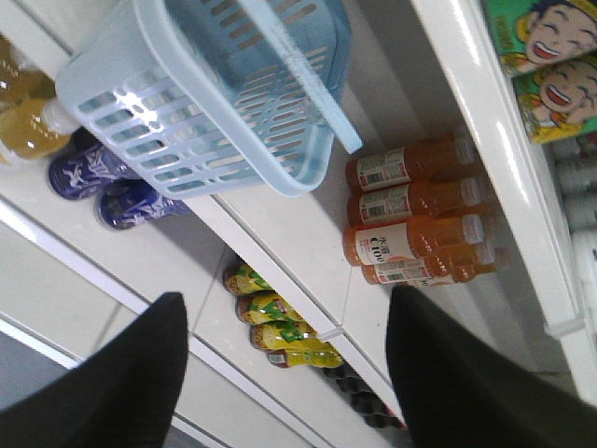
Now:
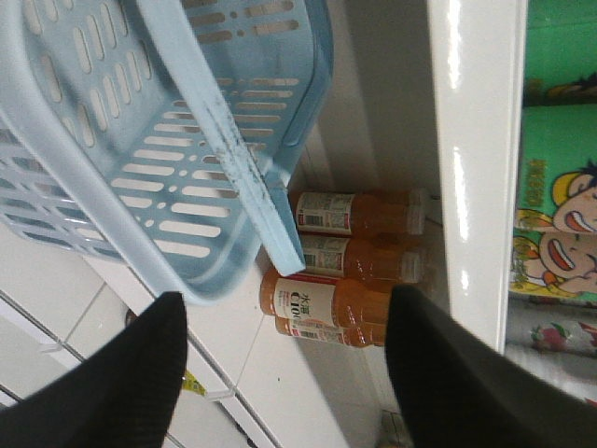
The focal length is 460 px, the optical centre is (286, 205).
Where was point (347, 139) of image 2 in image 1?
[385, 102]
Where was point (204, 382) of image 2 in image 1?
[314, 322]
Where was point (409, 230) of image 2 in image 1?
[460, 161]
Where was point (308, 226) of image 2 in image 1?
[371, 185]
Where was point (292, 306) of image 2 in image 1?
[373, 250]
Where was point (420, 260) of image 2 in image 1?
[476, 184]
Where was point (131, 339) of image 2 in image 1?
on the gripper
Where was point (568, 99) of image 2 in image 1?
out of view
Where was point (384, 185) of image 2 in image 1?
[430, 134]
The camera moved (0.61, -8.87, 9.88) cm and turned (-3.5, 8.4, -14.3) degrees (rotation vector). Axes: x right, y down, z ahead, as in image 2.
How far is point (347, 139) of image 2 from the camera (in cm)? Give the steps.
Match in image 1: (385, 102)
Lens distortion: small
Corrected for the turn = (385, 102) rotated by (3.5, -8.4, 14.3) degrees = (343, 94)
Shift in y = 94 - 139 = -45 px
Pixels from centre = 94 - 205 = -111 px
Depth = (focal length * move down - pixels from centre * move ahead) / shift = (460 * (-8.87) - (-111) * 9.88) / (-45) = (-4080.2 - (-1096.68)) / (-45) = -2983.52 / (-45) = 66.3 cm
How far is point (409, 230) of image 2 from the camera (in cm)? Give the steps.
Match in image 1: (460, 161)
Lens distortion: small
Corrected for the turn = (460, 161) rotated by (3.5, -8.4, 14.3) degrees = (396, 170)
Shift in y = 170 - 230 = -60 px
Pixels from centre = 170 - 205 = -35 px
Depth = (focal length * move down - pixels from centre * move ahead) / shift = (460 * (-8.87) - (-35) * 9.88) / (-60) = (-4080.2 - (-345.8)) / (-60) = -3734.4 / (-60) = 62.2 cm
